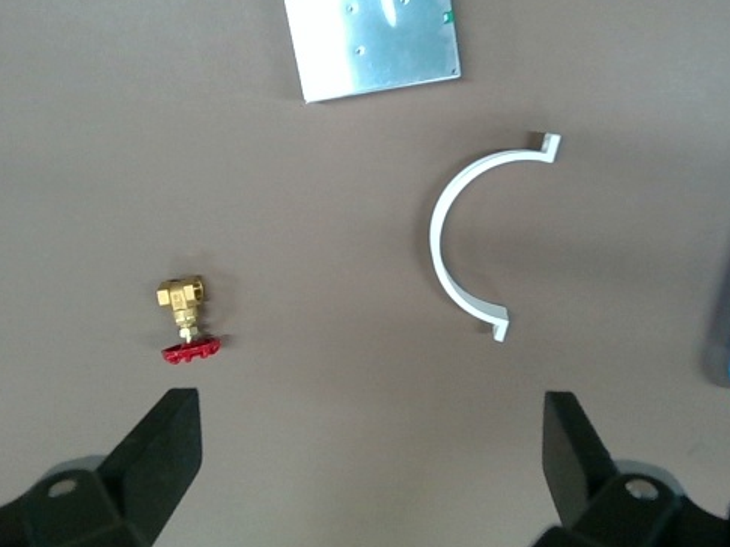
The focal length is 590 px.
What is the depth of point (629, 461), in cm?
61.8
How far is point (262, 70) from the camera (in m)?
0.51
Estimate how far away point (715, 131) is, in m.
0.54
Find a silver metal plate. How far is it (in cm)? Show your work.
Pixel: (371, 26)
Edges: (292, 40), (451, 14)
Apparent size = √((451 − 292)² + (40 − 14)²) = 161 px
Real size ≈ 12.9 cm
Distance = focal length × real size ÷ apparent size = 590 × 12.9 ÷ 161 = 47.3 cm
